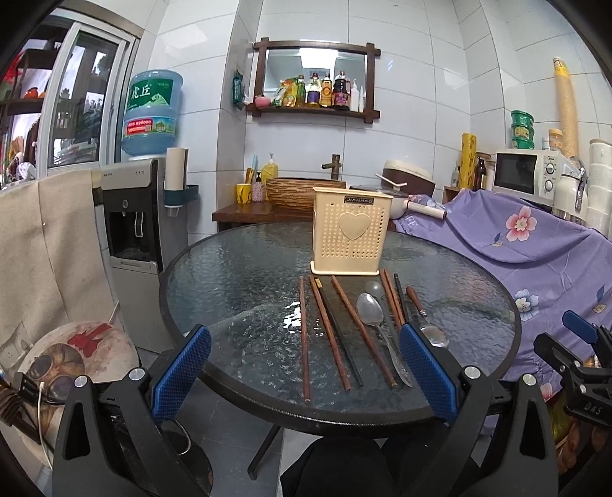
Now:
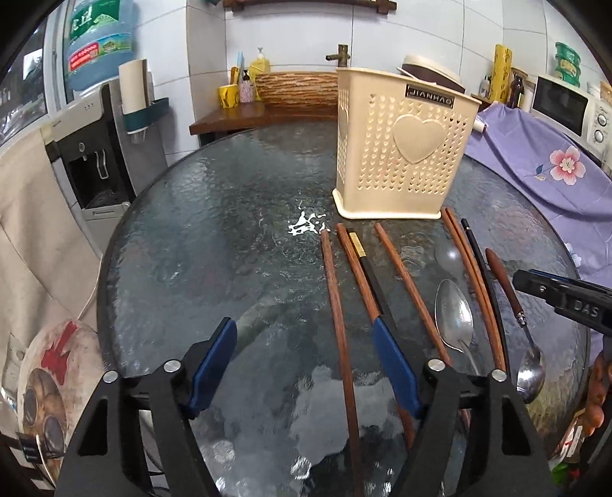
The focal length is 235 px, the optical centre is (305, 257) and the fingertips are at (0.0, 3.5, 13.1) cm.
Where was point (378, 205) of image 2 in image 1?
[335, 266]
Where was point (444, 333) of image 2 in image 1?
[362, 318]
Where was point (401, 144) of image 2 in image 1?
[344, 229]
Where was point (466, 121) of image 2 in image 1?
[383, 210]
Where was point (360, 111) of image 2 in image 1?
[321, 212]
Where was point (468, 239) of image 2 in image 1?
[394, 283]
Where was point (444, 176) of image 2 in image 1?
[375, 246]
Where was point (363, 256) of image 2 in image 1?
[321, 287]
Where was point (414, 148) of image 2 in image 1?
[352, 231]
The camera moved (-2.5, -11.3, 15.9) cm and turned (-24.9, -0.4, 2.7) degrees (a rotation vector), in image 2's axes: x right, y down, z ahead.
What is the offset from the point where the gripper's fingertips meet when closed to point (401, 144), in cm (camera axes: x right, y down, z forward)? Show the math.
In image 1: (344, 229)
Lens distortion: too large to triangulate
Depth ≈ 18.6 cm
Right of the camera ≈ 8.8 cm
Down from the camera ≈ -10.4 cm
From the fingertips = (right, down, depth) - fingertips = (8.8, -10.4, 18.6) - (0.0, 3.5, 13.1) = (8.8, -13.9, 5.5) cm
Between the fingers? no
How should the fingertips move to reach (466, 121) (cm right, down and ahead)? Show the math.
In image 1: (383, 210)
Lens distortion: too large to triangulate
Depth ≈ 16.1 cm
Right of the camera ≈ 15.8 cm
Down from the camera ≈ -13.4 cm
From the fingertips = (right, down, depth) - fingertips = (15.8, -13.4, 16.1) - (0.0, 3.5, 13.1) = (15.8, -16.9, 3.0) cm
Between the fingers? no
